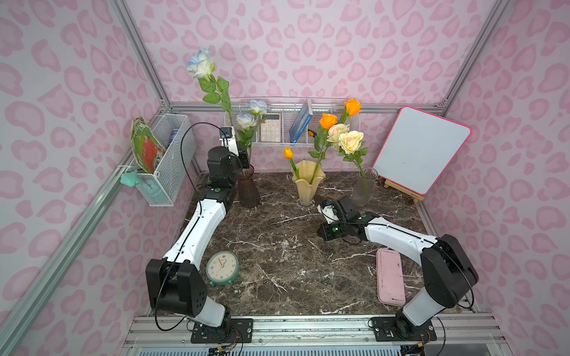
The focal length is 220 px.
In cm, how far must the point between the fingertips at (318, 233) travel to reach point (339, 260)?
14.5
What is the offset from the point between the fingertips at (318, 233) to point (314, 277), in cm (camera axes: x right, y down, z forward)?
-1.9, 16.7, -2.8
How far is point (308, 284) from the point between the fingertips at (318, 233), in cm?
19.6
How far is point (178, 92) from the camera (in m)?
0.928
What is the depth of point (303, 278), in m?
0.865
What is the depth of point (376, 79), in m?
0.905
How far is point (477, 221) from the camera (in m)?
0.844
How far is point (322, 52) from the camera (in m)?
0.831
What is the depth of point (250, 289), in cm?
84.0
